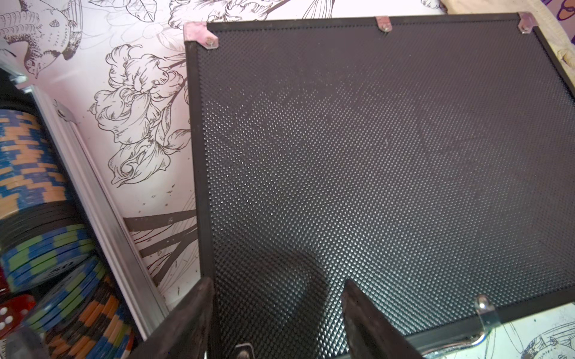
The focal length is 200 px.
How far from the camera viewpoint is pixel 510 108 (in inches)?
5.84

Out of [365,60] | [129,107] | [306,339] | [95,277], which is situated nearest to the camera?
[306,339]

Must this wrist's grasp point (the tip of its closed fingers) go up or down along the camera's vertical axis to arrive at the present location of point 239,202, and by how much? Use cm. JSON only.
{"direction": "up", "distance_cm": 3.7}

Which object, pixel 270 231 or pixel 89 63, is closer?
pixel 270 231

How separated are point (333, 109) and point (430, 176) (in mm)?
73

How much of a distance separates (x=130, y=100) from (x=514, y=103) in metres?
0.31

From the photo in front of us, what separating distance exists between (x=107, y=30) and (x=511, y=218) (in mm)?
352

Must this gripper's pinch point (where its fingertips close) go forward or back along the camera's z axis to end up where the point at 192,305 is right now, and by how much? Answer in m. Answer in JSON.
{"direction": "back", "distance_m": 0.019}

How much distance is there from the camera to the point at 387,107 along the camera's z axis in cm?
13.5

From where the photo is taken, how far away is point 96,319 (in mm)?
112

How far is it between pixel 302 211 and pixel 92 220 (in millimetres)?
131

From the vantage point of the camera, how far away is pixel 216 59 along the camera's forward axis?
0.405 feet

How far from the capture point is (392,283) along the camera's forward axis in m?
0.11

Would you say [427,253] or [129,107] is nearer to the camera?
[427,253]

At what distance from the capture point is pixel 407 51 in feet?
0.49

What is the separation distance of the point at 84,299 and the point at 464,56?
11.75 inches

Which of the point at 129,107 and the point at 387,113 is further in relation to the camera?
the point at 129,107

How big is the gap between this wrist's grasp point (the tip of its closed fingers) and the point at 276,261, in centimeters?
1.2

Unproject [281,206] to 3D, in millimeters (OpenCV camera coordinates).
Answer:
(2, 16, 109)

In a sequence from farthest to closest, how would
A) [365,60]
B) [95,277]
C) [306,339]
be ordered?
[365,60] > [95,277] > [306,339]

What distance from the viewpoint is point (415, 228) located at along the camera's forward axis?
0.379ft

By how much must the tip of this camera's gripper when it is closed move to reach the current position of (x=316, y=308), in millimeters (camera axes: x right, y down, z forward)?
(18, 10, 3)

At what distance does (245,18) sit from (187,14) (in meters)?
0.06

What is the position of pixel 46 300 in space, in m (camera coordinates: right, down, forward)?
(-0.125, 0.063, 0.108)

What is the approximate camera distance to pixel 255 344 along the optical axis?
91 mm

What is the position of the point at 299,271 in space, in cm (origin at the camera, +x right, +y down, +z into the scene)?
(1.1, 4.5, 10.2)

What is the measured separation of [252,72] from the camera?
12.5cm
